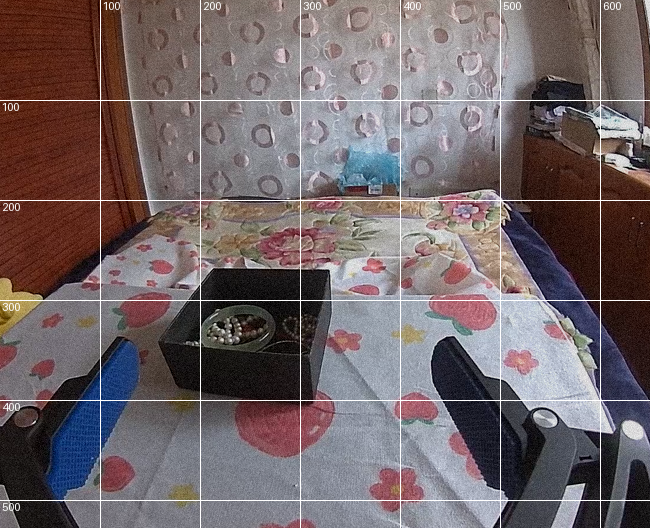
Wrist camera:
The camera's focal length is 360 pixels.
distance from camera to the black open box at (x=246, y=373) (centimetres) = 27
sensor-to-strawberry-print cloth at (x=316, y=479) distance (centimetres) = 22
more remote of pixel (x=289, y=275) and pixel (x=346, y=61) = pixel (x=346, y=61)
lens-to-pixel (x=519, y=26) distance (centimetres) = 159
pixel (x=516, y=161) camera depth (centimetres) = 197
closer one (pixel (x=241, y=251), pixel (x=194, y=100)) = pixel (x=241, y=251)
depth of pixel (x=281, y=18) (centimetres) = 172
